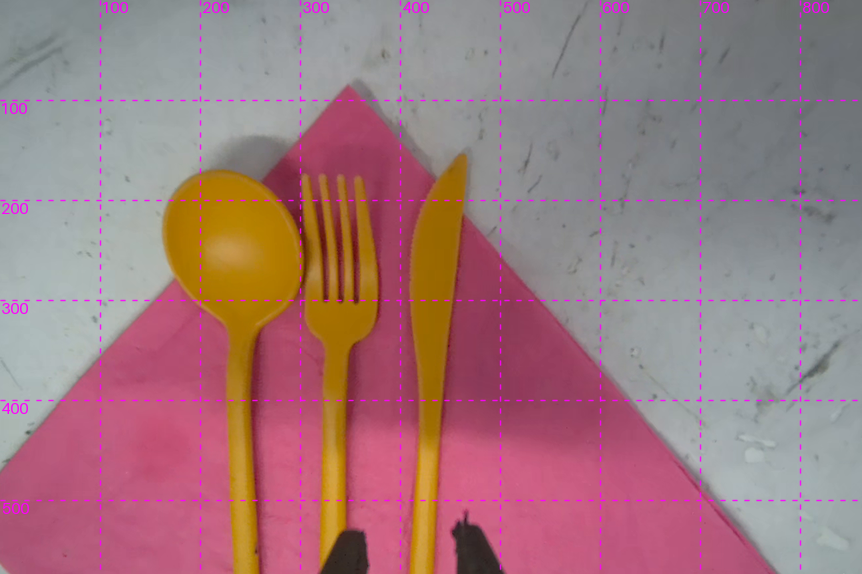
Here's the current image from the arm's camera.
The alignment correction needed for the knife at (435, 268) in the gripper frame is 1.1 cm to the right and 3.3 cm up.
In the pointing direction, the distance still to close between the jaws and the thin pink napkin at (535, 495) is 3.9 cm.
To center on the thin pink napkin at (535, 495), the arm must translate right.
